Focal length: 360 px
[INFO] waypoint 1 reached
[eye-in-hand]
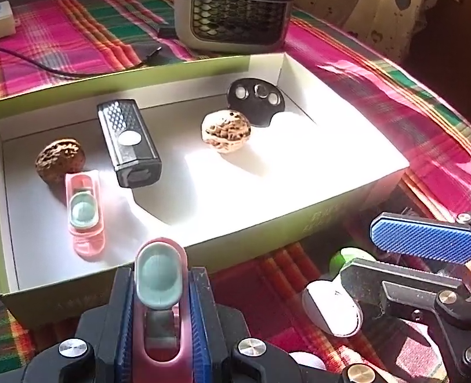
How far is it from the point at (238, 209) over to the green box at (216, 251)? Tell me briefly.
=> Just about 5.4 cm.
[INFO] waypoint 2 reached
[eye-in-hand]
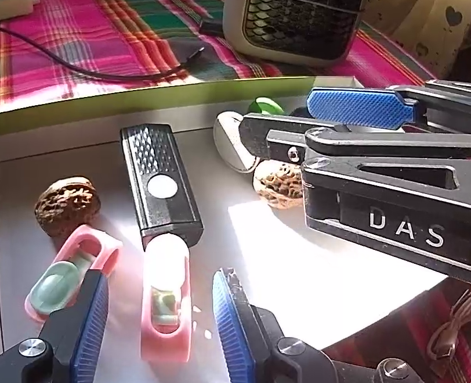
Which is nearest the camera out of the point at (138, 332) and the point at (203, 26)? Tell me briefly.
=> the point at (138, 332)
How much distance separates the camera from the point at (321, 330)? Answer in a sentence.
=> That's 15.3 cm.
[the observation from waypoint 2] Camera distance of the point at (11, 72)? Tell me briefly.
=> About 21.6 cm from the camera.
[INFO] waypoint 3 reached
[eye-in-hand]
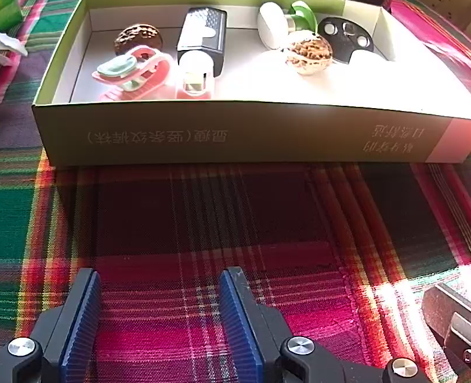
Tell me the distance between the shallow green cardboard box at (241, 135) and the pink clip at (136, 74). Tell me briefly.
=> Close to 6.6 cm.
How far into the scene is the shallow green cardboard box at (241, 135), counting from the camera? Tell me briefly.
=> Looks like 15.1 cm.
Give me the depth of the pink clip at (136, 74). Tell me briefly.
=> Roughly 17.0 cm from the viewpoint.
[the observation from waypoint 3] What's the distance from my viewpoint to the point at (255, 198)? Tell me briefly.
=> About 15.6 cm.
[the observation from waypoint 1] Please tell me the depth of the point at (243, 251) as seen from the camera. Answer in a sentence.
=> I'd estimate 17.4 cm.
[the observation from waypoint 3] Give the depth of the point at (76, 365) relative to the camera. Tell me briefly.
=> About 7.4 cm.
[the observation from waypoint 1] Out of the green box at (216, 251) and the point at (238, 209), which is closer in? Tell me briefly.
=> The green box at (216, 251), by the look of it.
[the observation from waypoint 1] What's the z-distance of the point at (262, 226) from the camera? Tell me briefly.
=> About 16.3 cm from the camera.
